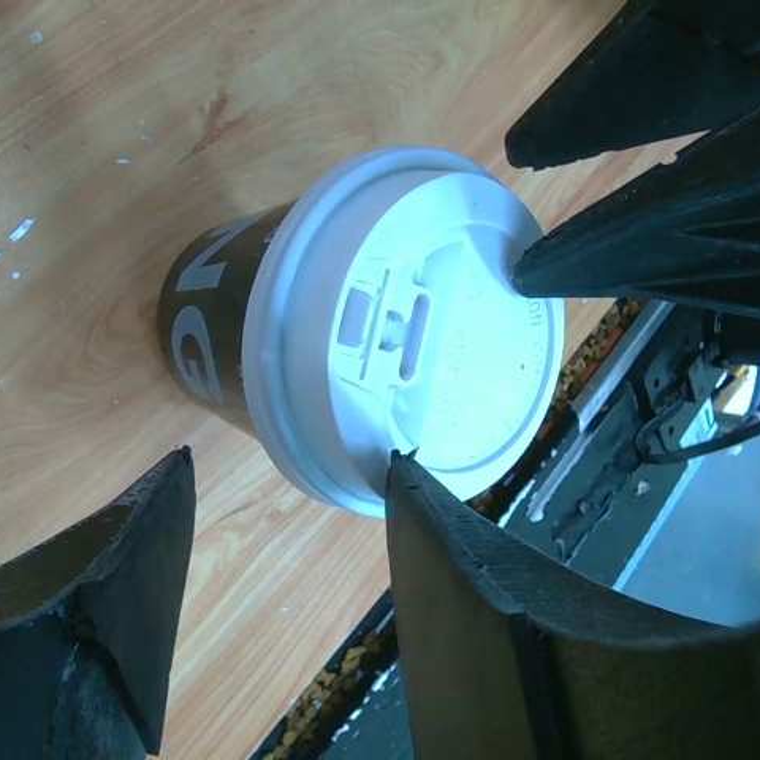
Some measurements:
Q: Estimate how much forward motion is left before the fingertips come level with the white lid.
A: The white lid: 2.0 cm.
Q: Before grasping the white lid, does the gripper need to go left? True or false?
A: false
